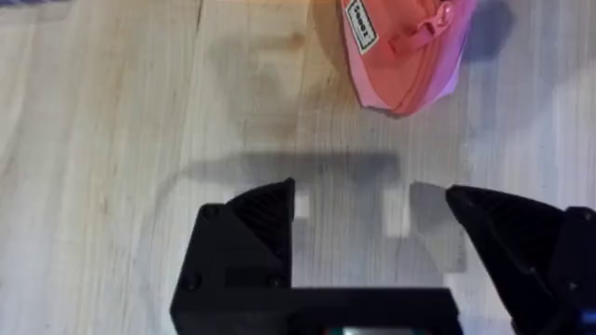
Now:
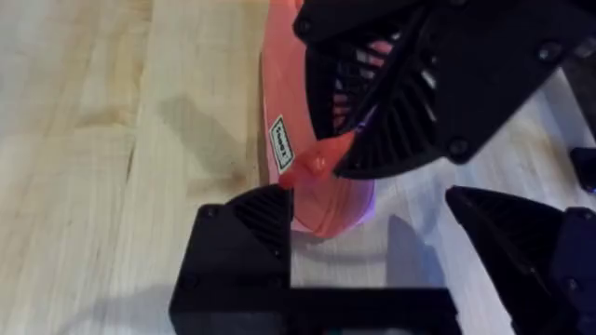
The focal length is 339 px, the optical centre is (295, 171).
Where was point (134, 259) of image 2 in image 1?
[203, 103]
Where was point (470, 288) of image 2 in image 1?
[510, 172]
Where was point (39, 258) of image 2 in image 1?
[130, 92]
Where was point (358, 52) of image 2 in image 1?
out of view
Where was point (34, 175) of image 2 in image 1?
[121, 20]
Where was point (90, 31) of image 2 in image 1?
out of view
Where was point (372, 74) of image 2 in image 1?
out of view
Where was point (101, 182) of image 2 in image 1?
[175, 32]
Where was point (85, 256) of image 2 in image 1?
[164, 95]
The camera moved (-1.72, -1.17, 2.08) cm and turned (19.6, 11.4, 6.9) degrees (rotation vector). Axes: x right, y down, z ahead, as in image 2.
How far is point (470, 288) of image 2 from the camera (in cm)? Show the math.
In image 1: (510, 172)
Lens distortion: small
Without the rotation = (510, 172) rotated by (-19.6, -11.4, -6.9) degrees = (438, 265)
Disparity in x = 438 − 470 = -32 px
Pixels from centre = 438 − 295 = 143 px
Depth = (focal length × move right − pixels from centre × move ahead) / disparity = (339 × (-1.72) − 143 × 2.08) / (-32) = (-583.08 − 297.44) / (-32) = -880.52 / (-32) = 27.5 cm
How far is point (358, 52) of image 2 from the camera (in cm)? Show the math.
In image 1: out of view, so can't triangulate
Depth ≈ 14.4 cm
